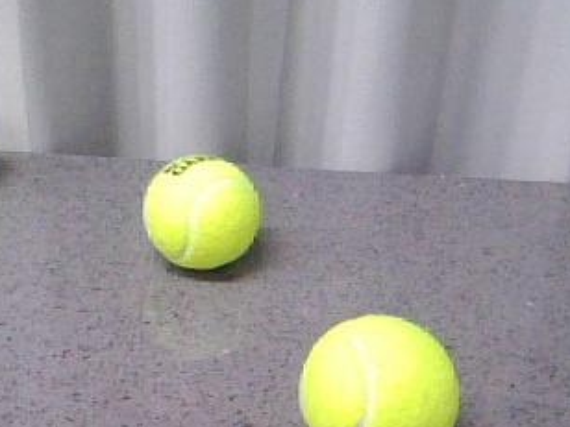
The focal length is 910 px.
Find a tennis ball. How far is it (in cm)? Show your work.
Position in the image: (378, 390)
Edge pixels: (300, 393), (459, 393)
Size in the image = 459 - 300 = 159 px
Physical size ~ 6.6 cm
Distance = focal length * physical size / size in the image = 910 * 6.6 / 159 = 37.8 cm
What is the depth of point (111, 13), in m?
0.658
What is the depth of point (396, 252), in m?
0.566
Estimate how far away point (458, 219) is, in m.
0.608
